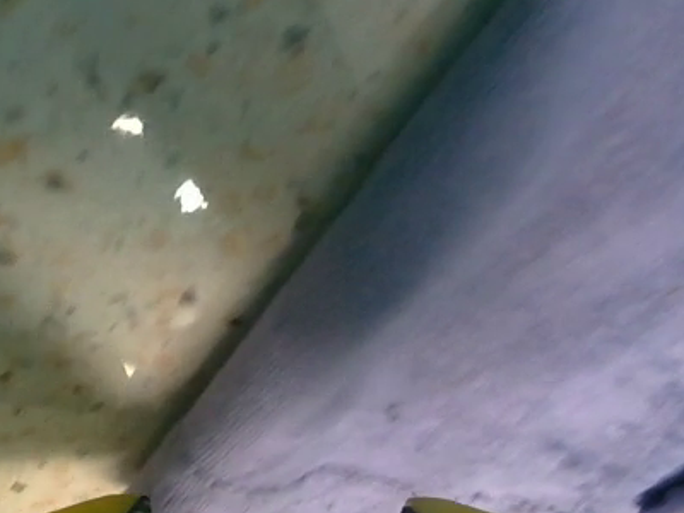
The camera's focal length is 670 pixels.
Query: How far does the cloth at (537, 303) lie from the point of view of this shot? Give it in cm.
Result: 10.8
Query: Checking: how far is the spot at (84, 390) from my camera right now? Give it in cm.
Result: 8.4
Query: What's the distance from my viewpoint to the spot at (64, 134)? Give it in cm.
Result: 6.0
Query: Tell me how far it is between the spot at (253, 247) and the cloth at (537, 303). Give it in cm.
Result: 5.1
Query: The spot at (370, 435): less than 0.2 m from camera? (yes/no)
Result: yes
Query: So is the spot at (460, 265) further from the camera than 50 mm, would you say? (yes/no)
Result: yes
